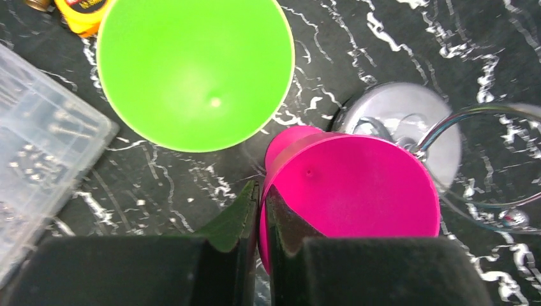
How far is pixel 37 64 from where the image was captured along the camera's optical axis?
0.857ft

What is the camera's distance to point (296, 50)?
28.9 centimetres

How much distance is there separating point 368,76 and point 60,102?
29.5 cm

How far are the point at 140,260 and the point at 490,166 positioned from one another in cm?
39.8

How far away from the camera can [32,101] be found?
0.741 ft

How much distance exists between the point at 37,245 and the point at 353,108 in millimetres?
338

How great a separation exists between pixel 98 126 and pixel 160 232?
11.8 cm

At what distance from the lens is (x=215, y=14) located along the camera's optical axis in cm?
13.0

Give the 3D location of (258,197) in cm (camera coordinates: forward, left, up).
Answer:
(12.8, 0.3, -1.9)

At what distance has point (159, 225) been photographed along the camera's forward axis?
0.912 feet

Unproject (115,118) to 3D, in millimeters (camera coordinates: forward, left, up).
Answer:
(271, 148, 37)

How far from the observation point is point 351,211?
0.165 meters

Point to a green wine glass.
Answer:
(192,70)

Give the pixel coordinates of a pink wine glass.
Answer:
(357,190)

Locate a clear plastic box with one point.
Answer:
(38, 146)

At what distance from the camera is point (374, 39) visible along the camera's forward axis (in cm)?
29.8

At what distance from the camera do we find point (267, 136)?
28.8 cm

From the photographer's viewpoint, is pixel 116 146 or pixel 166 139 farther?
pixel 116 146

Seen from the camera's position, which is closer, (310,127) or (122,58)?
(122,58)

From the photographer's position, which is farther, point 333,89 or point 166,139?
point 333,89
